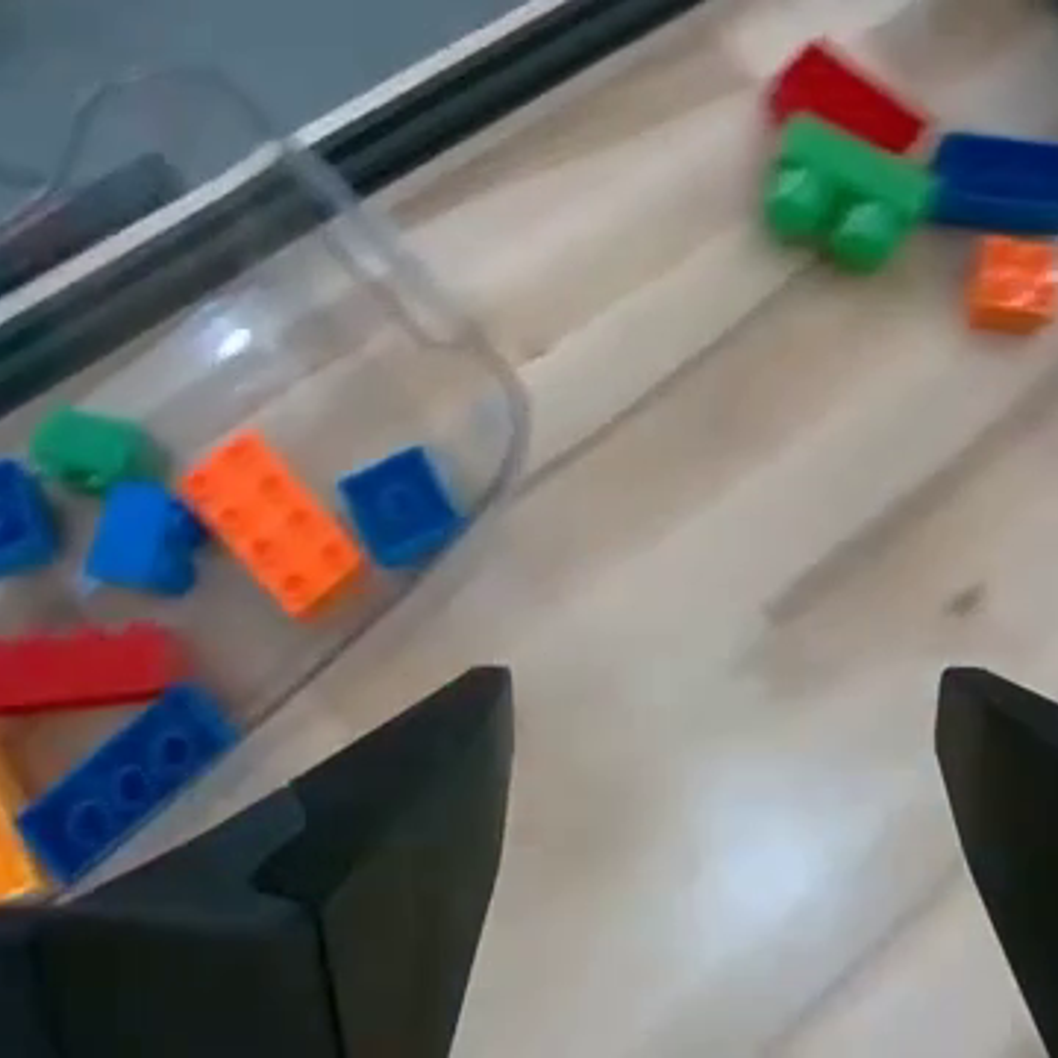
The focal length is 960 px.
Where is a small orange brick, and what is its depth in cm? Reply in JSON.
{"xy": [1018, 283], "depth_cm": 38.8}
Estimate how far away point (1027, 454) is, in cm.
39.2
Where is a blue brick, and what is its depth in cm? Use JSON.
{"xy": [1009, 180], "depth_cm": 39.7}
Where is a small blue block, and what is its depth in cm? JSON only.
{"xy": [148, 762], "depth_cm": 30.3}
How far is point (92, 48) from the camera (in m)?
1.305
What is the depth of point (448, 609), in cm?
35.0
